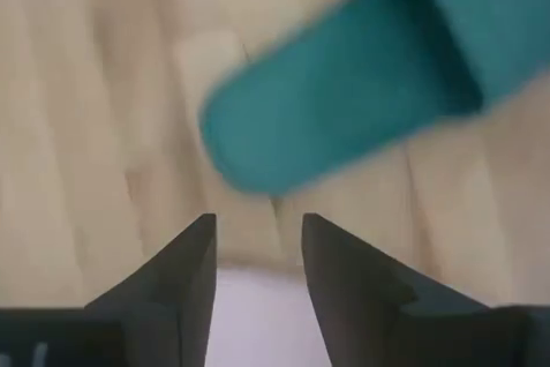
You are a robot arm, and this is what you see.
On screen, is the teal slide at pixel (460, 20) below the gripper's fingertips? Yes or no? no
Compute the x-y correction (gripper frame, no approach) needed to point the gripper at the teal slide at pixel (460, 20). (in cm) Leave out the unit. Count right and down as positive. +9.9, -5.7
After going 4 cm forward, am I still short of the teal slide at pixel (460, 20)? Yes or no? yes
